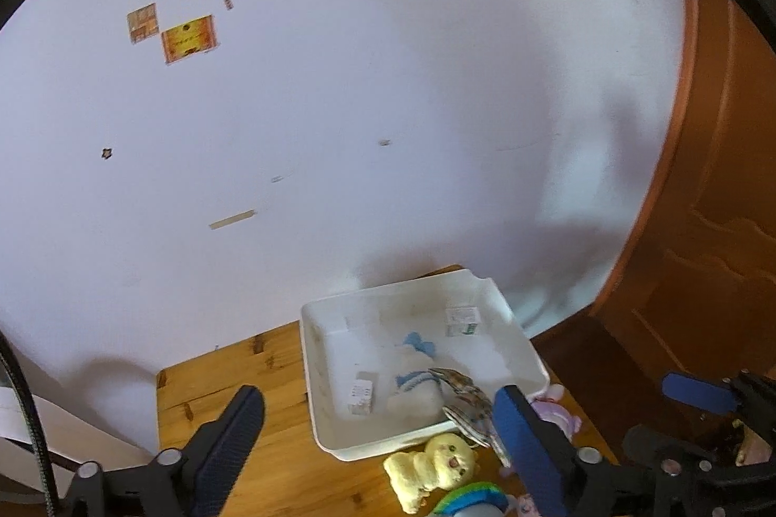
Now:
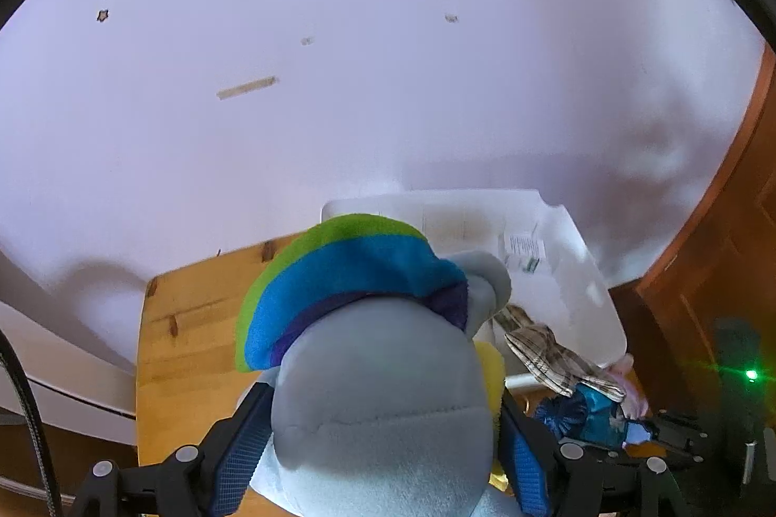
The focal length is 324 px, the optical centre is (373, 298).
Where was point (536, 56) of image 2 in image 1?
[457, 156]
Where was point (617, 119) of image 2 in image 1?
[537, 184]
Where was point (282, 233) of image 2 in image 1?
[268, 328]
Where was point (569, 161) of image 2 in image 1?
[498, 230]
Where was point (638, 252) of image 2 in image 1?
[583, 282]
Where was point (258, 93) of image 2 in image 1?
[241, 223]
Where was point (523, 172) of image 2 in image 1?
[457, 250]
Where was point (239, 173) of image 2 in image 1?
[231, 286]
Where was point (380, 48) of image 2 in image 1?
[332, 178]
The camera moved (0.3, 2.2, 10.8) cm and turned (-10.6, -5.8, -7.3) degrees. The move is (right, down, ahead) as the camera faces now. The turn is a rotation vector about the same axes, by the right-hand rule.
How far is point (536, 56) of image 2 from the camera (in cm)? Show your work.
Match in image 1: (457, 156)
Lens distortion: too large to triangulate
Depth by eye ≈ 26.7 cm
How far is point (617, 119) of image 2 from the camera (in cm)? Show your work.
Match in image 1: (537, 184)
Lens distortion: too large to triangulate
Depth by eye ≈ 34.8 cm
